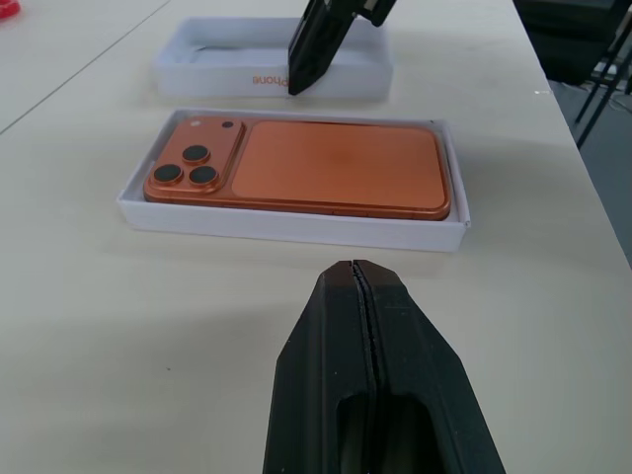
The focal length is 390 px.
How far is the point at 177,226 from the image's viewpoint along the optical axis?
20.5 cm

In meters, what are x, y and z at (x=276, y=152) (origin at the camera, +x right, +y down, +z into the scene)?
(-0.022, -0.048, 0.216)

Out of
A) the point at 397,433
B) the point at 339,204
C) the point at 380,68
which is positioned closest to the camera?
the point at 397,433

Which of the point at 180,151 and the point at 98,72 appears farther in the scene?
the point at 98,72

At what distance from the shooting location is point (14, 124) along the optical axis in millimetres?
277

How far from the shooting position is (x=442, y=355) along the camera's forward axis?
0.213 ft

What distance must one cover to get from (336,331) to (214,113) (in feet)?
0.705

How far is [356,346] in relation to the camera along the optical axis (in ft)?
0.208

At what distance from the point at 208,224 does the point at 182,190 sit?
0.072 ft

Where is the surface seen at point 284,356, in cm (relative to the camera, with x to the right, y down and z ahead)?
(-0.5, 2.0, 6.7)

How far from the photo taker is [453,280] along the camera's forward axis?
19.3 cm

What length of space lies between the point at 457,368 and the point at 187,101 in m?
0.296

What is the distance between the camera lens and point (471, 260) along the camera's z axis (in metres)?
0.201

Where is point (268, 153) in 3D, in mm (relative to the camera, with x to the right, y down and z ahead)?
(-26, -47, 215)

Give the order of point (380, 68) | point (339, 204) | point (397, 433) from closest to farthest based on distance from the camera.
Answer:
point (397, 433) < point (339, 204) < point (380, 68)

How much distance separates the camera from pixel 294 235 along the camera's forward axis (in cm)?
20.3

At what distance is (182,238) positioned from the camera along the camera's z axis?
0.685 feet

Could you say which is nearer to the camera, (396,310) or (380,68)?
(396,310)

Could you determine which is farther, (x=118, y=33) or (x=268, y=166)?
(x=118, y=33)

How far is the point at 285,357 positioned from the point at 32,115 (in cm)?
32.1

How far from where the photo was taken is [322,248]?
207 millimetres

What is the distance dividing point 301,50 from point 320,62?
1.5 centimetres

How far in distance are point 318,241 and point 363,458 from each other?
0.483ft
